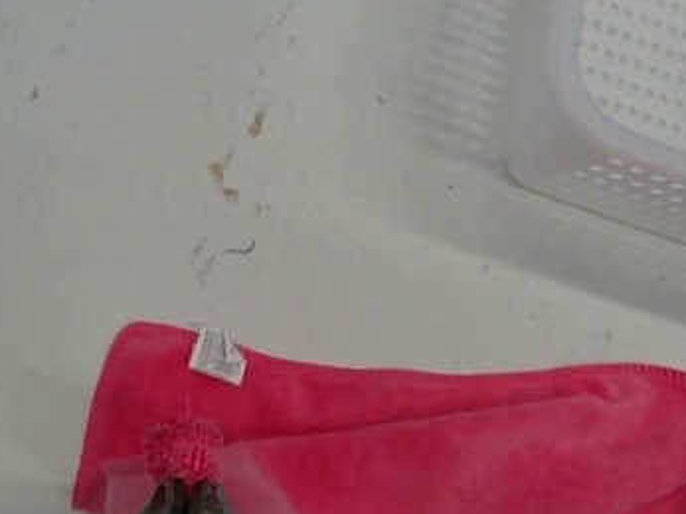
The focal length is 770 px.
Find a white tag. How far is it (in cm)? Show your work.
Pixel: (216, 358)
Opposite edges: (194, 346), (246, 364)
Size in pixels = sqrt((246 - 194)^2 + (364 - 346)^2) = 55 px
Actual size ≈ 2.5 cm
Depth = focal length * actual size / size in pixels = 770 * 2.5 / 55 = 35.0 cm
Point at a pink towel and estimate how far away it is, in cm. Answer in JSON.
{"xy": [586, 513], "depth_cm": 35.4}
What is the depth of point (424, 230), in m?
0.387
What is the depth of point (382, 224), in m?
0.383
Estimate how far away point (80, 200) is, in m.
0.354
